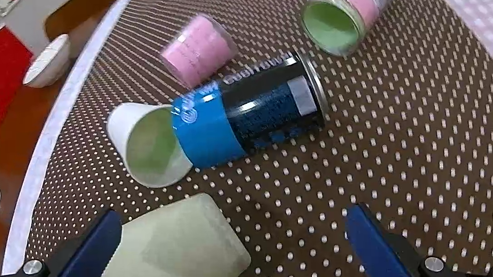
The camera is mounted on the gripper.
Q: Is the 0.1 m finger gap wide enough to fit the black-and-blue can near column 263, row 105? (Y/N)
A: Y
Q: where is the white paper cup near column 142, row 136 relative to the black-and-blue can near column 263, row 105 in camera left/right, up/down, forward/back terms?
A: 0.097 m left / 0.022 m down / 0.031 m forward
